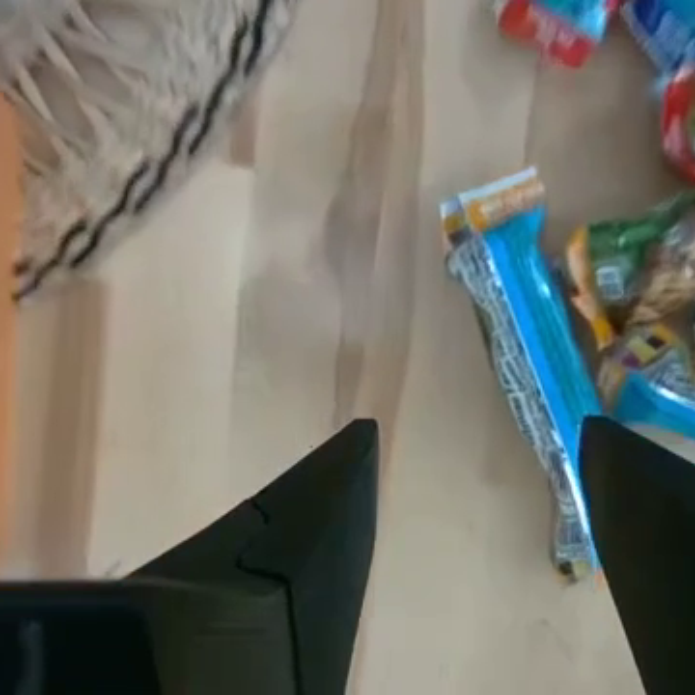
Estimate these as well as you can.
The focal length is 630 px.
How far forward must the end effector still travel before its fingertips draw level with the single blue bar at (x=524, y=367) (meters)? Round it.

about 0.08 meters

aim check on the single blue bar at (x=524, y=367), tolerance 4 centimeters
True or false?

true

